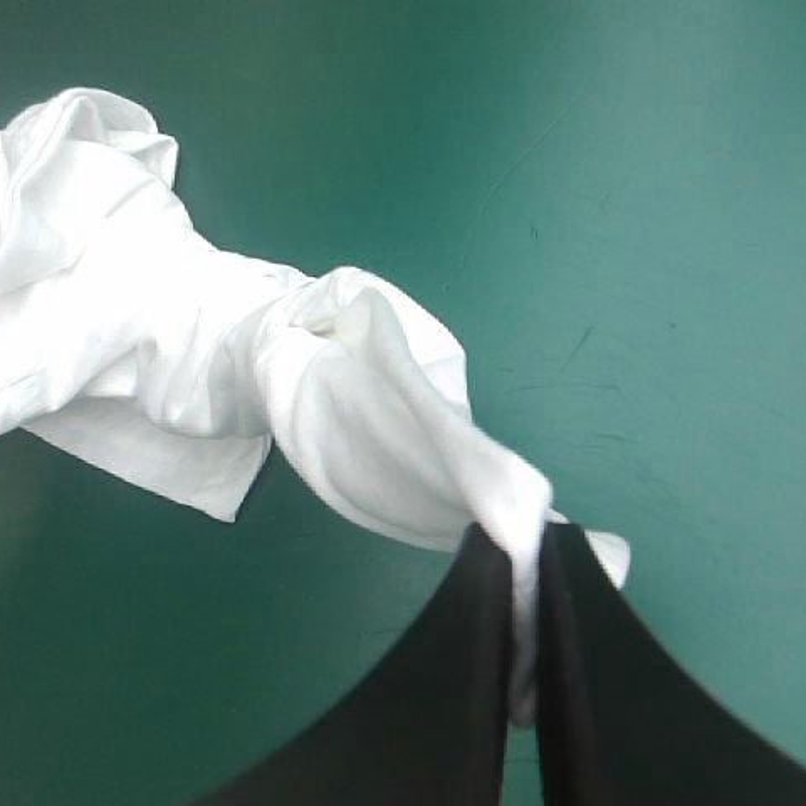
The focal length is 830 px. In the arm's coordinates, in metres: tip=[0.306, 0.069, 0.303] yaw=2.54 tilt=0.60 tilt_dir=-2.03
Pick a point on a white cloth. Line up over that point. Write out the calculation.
White cloth: pixel (153, 351)
Going straight down, the gripper lands at: (567, 571)
Error right in the image ~ -0.139 m
Error up in the image ~ 0.071 m
Image right, in the arm's axes = (cos(yaw), sin(yaw)) = (cos(2.54), sin(2.54)) = (-0.824, 0.566)
Image up, in the arm's axes = (-sin(yaw), cos(yaw)) = (-0.566, -0.824)
Move = error right * image right + error up * image up = -0.139 * (-0.824, 0.566) + 0.071 * (-0.566, -0.824) = (0.074, -0.137) m
Goal = tip + move = (0.306, 0.069) + (0.074, -0.137) = (0.380, -0.068) m
Distance to move = sqrt(0.074**2 + (-0.137)**2) = 0.156 m
Lined up before the move (within 0.02 m)? 0.156 >= 0.02, so no
